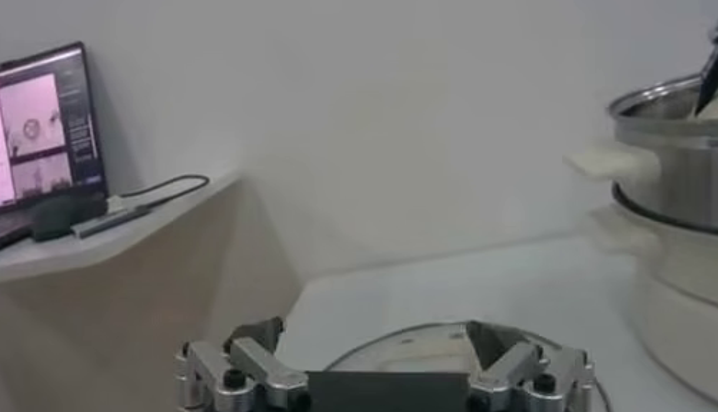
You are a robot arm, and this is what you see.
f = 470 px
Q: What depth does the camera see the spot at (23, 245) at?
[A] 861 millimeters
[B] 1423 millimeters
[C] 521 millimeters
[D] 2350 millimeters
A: C
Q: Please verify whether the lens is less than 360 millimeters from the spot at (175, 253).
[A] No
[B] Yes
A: A
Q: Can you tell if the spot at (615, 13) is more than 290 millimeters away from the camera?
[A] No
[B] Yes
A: B
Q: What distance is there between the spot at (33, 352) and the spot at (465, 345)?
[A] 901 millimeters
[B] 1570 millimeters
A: A
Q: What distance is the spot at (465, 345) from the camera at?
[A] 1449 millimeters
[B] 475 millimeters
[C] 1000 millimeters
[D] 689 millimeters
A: B
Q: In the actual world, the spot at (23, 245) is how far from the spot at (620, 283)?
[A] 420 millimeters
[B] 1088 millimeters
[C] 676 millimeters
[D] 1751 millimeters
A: C
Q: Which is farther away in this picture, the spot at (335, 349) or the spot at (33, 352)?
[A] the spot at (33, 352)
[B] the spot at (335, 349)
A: A
